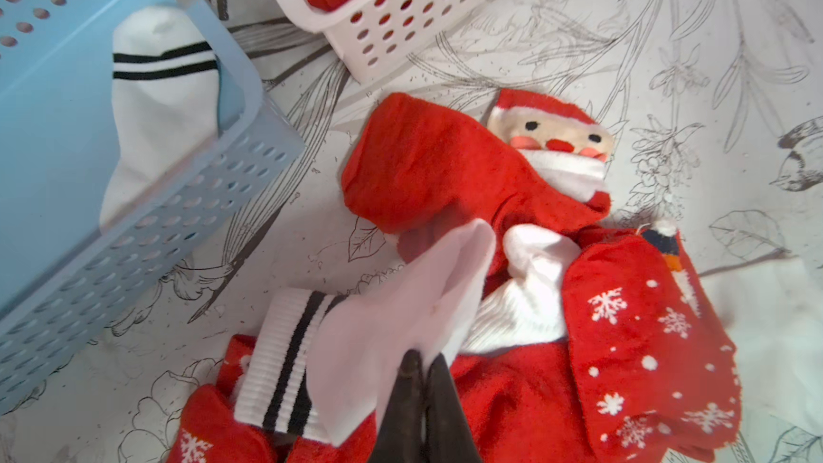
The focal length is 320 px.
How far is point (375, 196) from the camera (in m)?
0.203
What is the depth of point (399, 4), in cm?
17.5
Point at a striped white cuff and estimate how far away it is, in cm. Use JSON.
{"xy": [275, 402], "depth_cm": 17.3}
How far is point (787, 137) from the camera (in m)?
0.216
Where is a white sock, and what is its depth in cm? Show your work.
Location: (167, 74)
Edge pixels: (114, 116), (217, 124)
Span in the image = sqrt((217 - 114)^2 + (124 - 116)^2) = 103 px
Physical span ≈ 7.7 cm
Depth = focal length * physical span / span in the image = 320 * 7.7 / 103 = 23.9 cm
